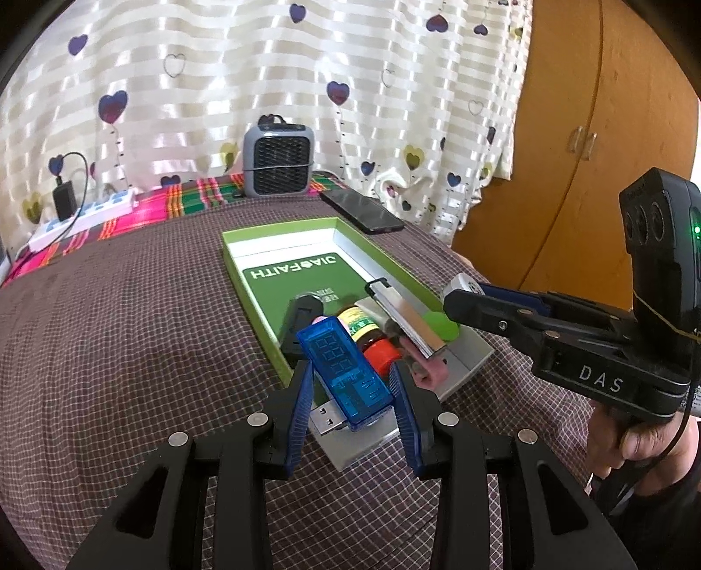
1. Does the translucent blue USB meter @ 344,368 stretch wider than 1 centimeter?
yes
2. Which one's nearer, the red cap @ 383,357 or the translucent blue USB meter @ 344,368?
the translucent blue USB meter
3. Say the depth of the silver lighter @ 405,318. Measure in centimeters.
19.6 centimeters
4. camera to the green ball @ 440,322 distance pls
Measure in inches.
8.3 inches
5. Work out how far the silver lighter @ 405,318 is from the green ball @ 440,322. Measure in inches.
1.5 inches
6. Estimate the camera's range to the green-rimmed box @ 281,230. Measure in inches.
11.4 inches
